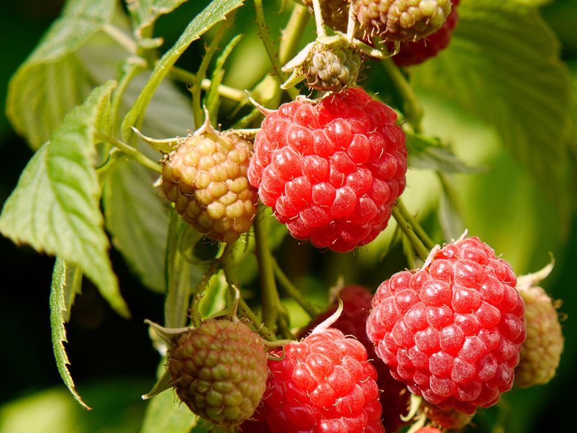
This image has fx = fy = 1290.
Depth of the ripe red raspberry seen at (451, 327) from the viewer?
around 16.2 centimeters

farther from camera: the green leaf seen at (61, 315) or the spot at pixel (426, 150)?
the spot at pixel (426, 150)

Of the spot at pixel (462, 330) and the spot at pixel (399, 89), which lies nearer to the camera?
the spot at pixel (462, 330)

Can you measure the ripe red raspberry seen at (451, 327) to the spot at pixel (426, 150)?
around 4.0 centimeters

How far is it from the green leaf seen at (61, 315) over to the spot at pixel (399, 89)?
around 6.9 centimeters

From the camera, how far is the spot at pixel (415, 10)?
around 15.0 centimeters

